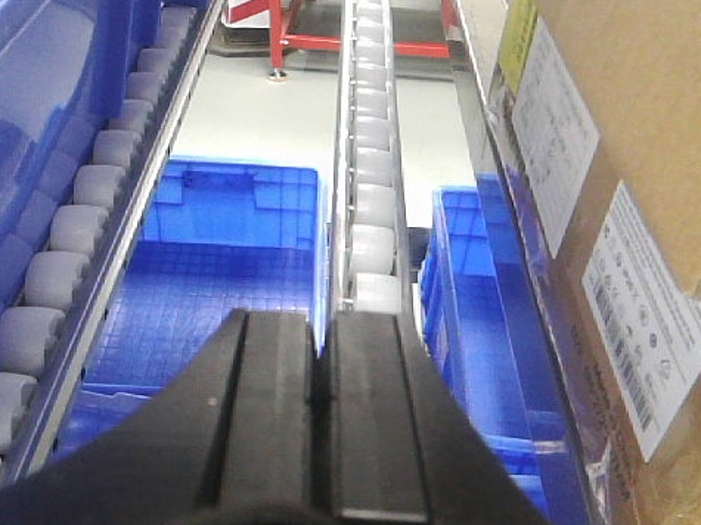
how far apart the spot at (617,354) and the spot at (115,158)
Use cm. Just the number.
29.3
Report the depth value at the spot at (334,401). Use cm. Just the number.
9.0
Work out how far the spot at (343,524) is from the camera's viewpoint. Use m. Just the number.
0.073
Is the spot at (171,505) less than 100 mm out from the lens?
yes
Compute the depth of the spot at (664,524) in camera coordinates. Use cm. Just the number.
19.7
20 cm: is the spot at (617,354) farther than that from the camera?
yes
